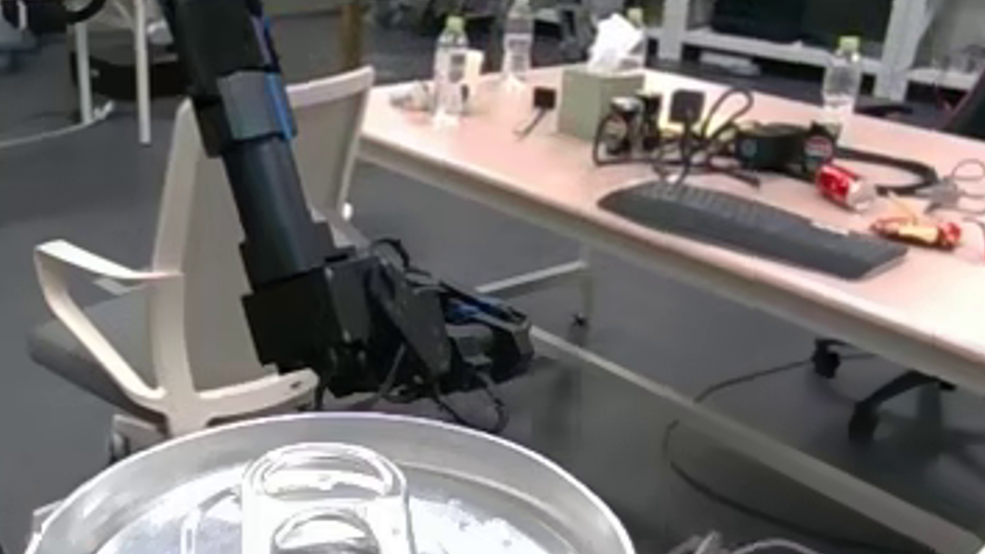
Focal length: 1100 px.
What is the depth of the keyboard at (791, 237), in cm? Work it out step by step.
Real size ≈ 41.9 cm
Edges: (617, 192), (891, 263)
Size in the image = √((891 - 617)² + (263 - 192)²) = 283 px
Distance = focal length × real size / size in the image = 1100 × 41.9 / 283 = 162.9 cm
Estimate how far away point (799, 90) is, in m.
6.316
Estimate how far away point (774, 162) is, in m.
1.939
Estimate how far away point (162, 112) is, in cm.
556.8
